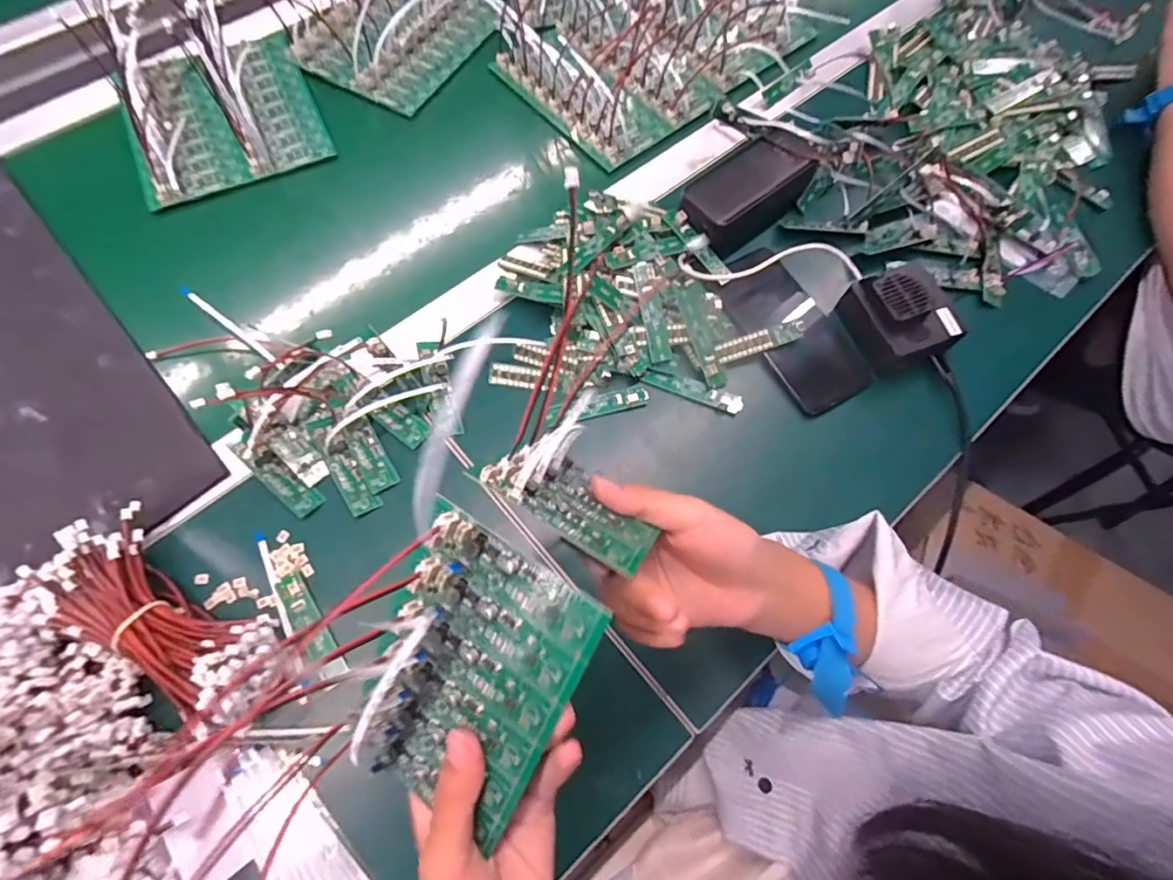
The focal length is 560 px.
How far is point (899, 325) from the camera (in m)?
0.445
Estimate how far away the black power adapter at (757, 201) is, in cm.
51.0
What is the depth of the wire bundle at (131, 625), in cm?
36.1
